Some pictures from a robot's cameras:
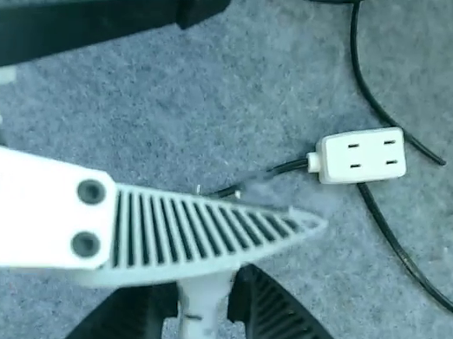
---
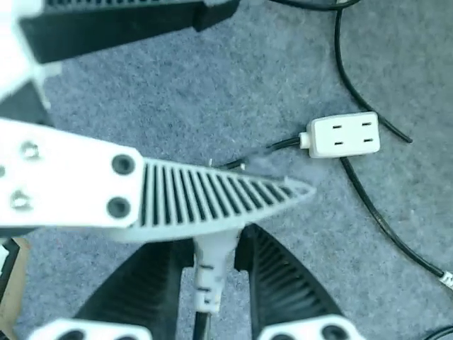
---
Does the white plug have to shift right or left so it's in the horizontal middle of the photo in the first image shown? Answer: left
